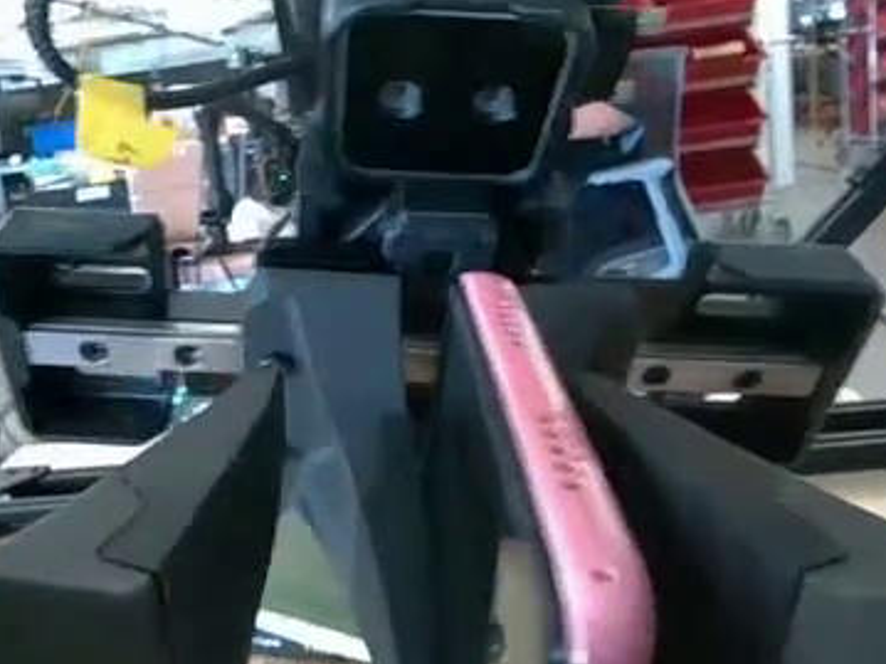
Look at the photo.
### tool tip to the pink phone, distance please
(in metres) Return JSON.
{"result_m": 0.046}

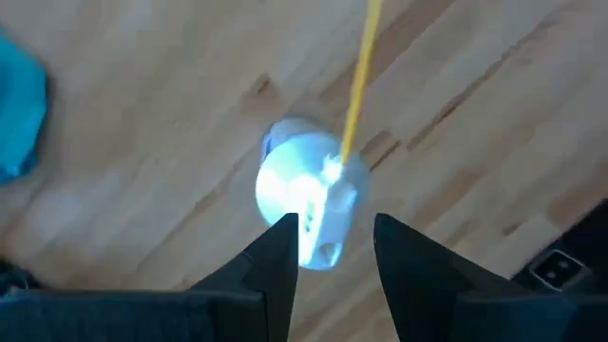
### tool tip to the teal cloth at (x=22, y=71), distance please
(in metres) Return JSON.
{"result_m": 0.339}

